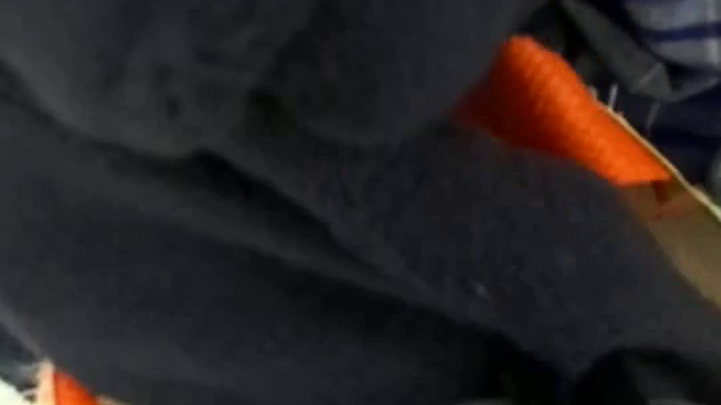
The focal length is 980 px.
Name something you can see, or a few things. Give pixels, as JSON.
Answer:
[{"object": "navy garment", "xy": [229, 249]}]

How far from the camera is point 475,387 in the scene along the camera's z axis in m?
0.15

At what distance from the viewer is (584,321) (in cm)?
14.2

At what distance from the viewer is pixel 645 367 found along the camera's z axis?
5.50 inches

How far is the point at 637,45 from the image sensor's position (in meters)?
0.21

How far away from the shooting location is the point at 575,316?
14.1 centimetres

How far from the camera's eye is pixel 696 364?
5.67 inches

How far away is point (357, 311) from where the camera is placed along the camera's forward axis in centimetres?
14.2

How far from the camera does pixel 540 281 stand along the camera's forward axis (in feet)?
0.46
